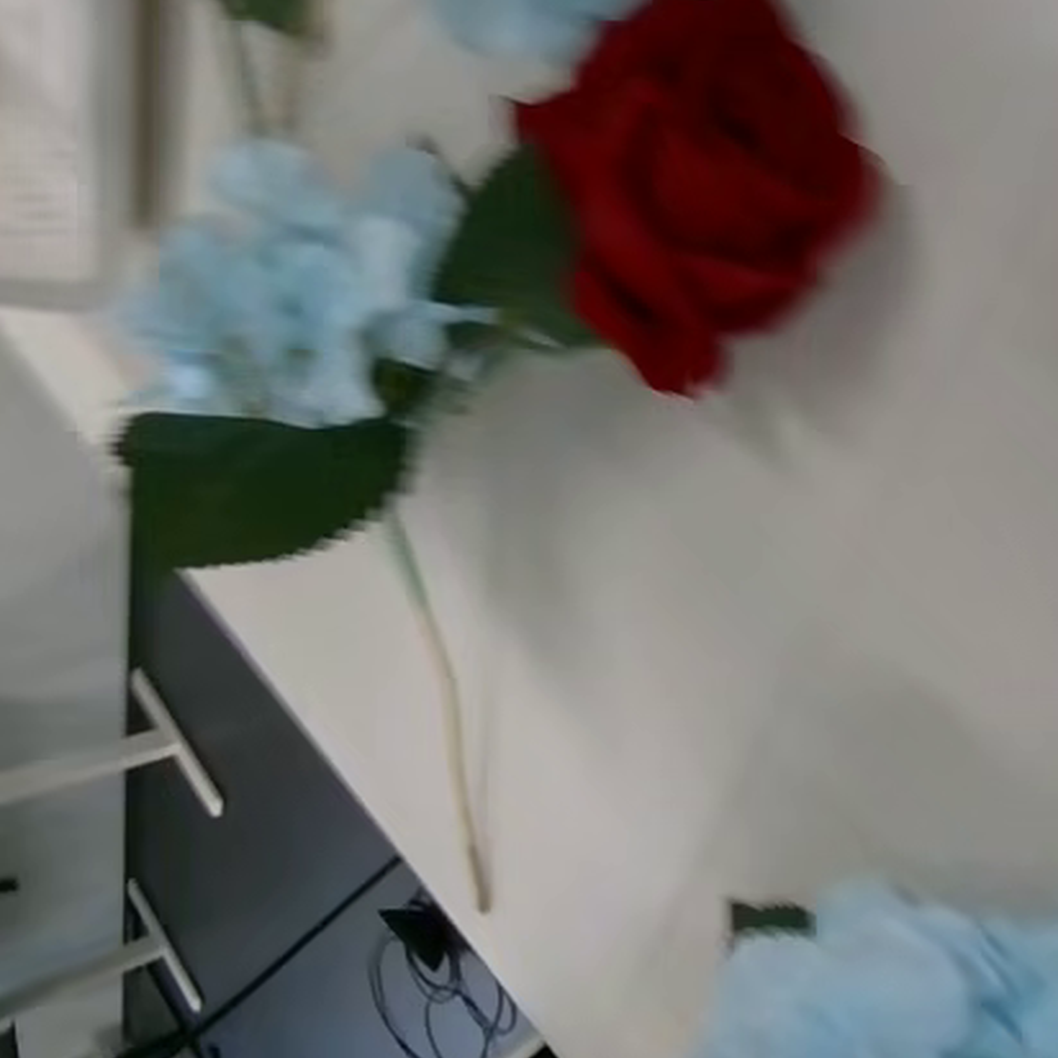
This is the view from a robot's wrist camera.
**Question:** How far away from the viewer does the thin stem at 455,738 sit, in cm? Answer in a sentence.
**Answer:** The thin stem at 455,738 appears at a camera distance of 45.7 centimetres.

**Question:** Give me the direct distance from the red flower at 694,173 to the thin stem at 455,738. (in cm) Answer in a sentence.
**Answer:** The direct distance between the red flower at 694,173 and the thin stem at 455,738 works out to 28.7 centimetres.

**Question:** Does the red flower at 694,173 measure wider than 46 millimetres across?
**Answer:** yes

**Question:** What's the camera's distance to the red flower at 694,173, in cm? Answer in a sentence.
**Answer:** Relative to the camera, the red flower at 694,173 sits at a depth of 21.9 centimetres.

